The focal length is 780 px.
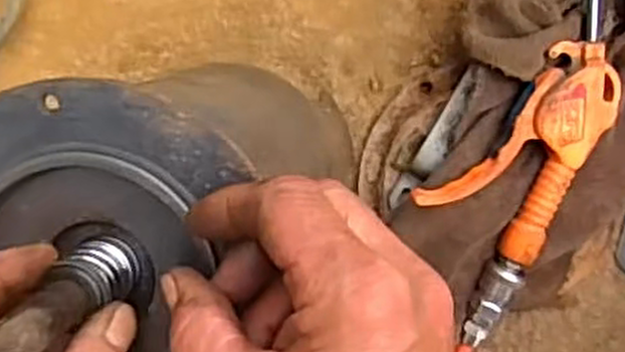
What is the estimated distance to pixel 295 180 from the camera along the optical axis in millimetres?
253

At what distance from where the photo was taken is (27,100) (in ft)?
0.97

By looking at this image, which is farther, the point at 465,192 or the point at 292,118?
the point at 292,118

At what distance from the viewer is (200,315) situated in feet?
0.85

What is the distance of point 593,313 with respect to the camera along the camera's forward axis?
477 mm

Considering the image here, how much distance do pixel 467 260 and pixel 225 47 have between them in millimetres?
195

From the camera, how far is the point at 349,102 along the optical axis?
47.5cm

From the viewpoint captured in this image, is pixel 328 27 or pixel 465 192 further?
pixel 328 27

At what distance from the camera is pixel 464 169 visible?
40.3cm

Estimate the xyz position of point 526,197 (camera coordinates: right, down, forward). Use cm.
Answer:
(11.6, 1.2, 41.3)

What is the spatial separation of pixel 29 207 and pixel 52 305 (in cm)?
5.8

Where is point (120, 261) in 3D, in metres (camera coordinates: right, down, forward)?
(-0.071, 0.032, 0.310)

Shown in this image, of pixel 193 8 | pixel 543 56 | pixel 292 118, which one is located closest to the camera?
pixel 543 56

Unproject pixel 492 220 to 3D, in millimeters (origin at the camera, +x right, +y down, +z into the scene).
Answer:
(100, 25, 424)

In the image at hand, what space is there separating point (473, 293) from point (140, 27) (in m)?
0.25

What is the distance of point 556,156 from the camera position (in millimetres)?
401

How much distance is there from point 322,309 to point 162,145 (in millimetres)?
101

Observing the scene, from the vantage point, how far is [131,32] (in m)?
0.49

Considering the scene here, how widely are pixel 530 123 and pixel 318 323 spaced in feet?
0.68

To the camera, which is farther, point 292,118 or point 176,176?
point 292,118

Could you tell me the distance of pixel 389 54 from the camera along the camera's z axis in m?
0.47

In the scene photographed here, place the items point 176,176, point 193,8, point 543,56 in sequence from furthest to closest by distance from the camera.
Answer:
point 193,8
point 543,56
point 176,176

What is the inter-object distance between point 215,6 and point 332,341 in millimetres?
303
